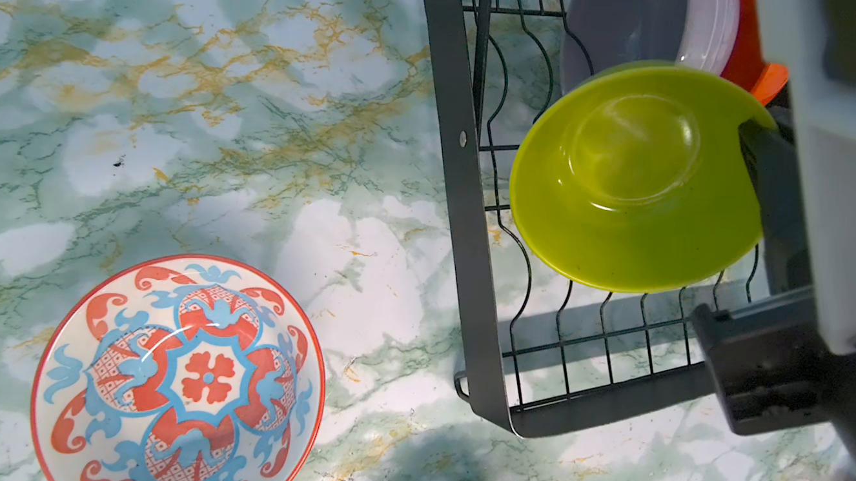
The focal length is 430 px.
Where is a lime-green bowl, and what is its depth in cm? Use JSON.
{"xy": [632, 195], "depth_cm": 23.5}
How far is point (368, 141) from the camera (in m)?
0.291
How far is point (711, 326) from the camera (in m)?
0.124
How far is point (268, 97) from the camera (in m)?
0.274
